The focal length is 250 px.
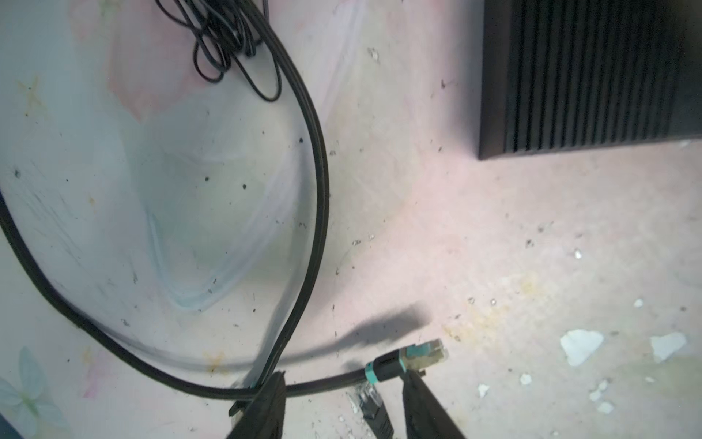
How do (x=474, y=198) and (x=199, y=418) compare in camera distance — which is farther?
(x=199, y=418)

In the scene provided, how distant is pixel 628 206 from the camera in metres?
0.112

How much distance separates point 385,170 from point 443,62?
0.173ft

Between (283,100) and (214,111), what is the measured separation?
44mm

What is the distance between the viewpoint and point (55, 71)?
16.2 centimetres

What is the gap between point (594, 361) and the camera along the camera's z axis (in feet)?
0.423

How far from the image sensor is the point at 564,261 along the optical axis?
12.2 cm

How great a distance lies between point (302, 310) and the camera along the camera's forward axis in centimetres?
15.3

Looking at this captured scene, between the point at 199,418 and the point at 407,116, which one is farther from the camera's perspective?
the point at 199,418

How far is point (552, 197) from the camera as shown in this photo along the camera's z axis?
4.64 inches

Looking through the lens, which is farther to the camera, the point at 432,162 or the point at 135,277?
the point at 135,277

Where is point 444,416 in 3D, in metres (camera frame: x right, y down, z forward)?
(0.029, 0.047, 0.070)

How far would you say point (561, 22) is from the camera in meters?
0.085

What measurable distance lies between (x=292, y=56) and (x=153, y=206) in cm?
13.0

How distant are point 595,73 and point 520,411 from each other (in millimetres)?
159

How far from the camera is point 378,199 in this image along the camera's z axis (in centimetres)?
13.5

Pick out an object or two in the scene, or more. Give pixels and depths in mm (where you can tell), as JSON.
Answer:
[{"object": "black network cable", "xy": [321, 190]}, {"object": "plug", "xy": [419, 351], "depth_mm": 129}, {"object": "switch", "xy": [589, 76], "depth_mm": 86}, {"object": "table", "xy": [494, 228], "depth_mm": 126}]

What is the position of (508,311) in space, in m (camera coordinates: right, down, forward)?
(0.091, 0.037, 0.133)
